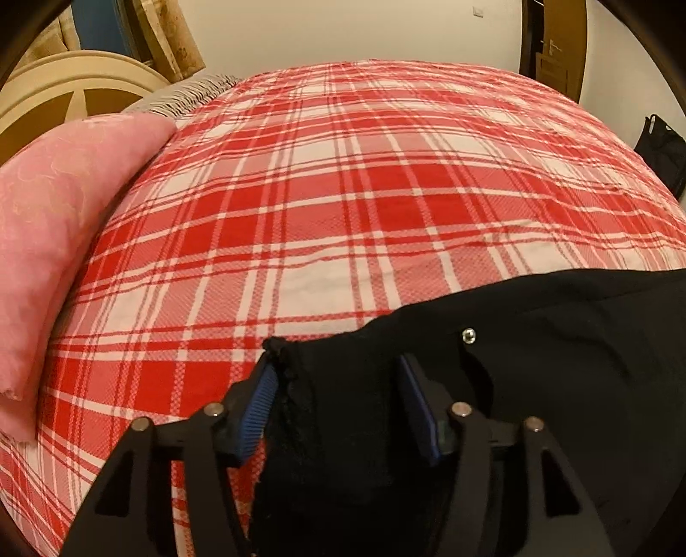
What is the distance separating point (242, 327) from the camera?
5.47 inches

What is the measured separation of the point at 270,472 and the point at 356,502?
0.126ft

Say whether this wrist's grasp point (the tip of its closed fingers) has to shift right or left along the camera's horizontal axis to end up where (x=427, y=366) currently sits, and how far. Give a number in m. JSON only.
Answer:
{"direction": "right", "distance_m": 0.043}

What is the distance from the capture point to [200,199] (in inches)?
8.56

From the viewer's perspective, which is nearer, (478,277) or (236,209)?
(478,277)

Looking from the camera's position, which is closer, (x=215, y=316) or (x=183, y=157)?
(x=215, y=316)

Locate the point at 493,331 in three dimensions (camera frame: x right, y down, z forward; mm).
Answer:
(82, 20, 117)

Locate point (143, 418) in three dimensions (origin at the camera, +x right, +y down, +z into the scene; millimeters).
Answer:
(-65, 43, 64)

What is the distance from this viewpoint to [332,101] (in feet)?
1.124

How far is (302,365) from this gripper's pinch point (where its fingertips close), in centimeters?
2.0

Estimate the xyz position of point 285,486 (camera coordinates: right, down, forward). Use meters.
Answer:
(-0.021, 0.082, 0.087)

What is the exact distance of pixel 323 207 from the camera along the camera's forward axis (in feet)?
0.610

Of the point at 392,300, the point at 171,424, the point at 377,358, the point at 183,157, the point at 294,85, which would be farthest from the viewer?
the point at 294,85

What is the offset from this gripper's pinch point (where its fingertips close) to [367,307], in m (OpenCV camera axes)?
(0.017, -0.027, 0.007)

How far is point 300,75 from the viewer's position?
555mm

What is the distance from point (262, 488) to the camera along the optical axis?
8.7cm

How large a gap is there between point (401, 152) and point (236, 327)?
0.212m

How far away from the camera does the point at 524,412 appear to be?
0.086 m

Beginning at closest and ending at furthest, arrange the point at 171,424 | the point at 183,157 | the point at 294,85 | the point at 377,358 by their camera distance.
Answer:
1. the point at 171,424
2. the point at 377,358
3. the point at 183,157
4. the point at 294,85

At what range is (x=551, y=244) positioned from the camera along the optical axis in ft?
0.484

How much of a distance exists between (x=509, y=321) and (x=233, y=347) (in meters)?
0.150

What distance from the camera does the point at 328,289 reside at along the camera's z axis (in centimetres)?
14.7

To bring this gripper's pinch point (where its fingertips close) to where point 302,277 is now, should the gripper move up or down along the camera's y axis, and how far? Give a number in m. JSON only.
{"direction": "up", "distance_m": 0.043}

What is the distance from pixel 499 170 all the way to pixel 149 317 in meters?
0.325

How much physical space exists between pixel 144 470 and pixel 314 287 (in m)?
0.123

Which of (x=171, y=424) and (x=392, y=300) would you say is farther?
(x=392, y=300)

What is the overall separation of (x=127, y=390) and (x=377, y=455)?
0.152 m
